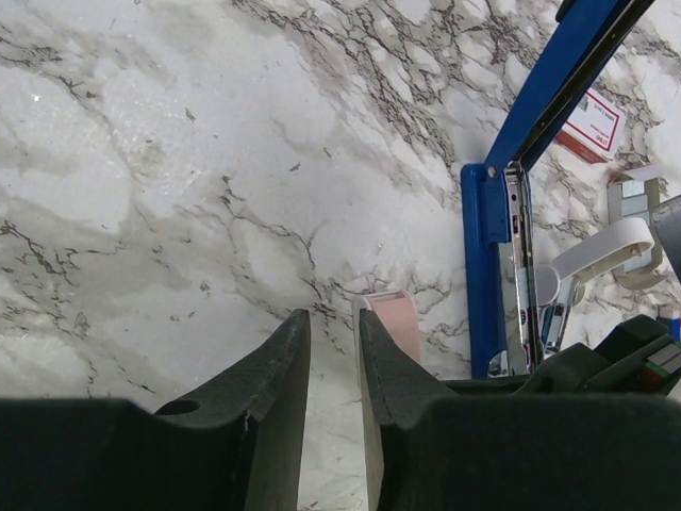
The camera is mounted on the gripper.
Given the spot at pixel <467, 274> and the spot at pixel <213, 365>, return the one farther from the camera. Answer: The spot at pixel <467, 274>.
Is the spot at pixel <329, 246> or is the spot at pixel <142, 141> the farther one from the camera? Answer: The spot at pixel <329, 246>.
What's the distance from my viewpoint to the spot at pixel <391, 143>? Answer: Approximately 10.2 inches.
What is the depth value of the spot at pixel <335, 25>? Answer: Approximately 9.5 inches.
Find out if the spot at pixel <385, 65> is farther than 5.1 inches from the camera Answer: Yes.
